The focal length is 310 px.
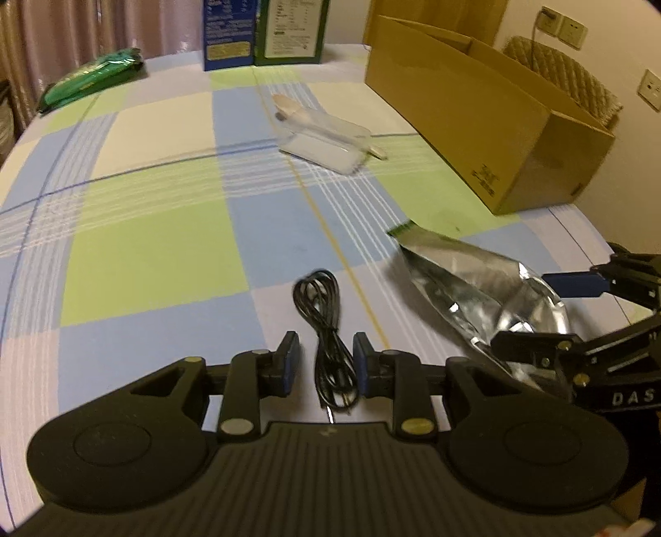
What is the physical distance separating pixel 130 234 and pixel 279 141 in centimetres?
18.2

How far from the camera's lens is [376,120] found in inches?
14.71

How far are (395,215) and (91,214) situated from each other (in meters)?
0.278

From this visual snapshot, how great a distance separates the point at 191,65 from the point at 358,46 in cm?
42.4

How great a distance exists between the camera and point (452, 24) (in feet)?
2.145

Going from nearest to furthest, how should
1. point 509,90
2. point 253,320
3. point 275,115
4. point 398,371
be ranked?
1. point 398,371
2. point 253,320
3. point 509,90
4. point 275,115

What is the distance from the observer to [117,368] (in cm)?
14.8

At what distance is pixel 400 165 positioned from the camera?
0.316 metres

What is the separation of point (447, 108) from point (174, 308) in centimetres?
34.0

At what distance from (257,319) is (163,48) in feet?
4.868

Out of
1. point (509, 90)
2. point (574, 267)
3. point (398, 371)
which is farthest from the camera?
point (574, 267)

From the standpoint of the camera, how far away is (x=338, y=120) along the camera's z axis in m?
0.355

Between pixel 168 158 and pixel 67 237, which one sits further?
pixel 168 158

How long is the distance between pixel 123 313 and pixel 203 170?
158 millimetres

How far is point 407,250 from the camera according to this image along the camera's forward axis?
0.170 m

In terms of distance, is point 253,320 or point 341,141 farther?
point 341,141

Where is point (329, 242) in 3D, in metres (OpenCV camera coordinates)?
(0.001, -0.016, 0.233)

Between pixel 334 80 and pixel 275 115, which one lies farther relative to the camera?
pixel 334 80

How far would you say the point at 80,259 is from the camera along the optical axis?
0.189 meters

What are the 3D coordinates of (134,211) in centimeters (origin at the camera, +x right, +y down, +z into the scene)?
(-16.7, -4.5, 22.6)

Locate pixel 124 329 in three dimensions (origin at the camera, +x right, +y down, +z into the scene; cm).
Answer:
(-13.1, 4.3, 16.5)

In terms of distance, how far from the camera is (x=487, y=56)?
15.95 inches

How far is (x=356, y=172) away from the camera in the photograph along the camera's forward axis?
29.4cm
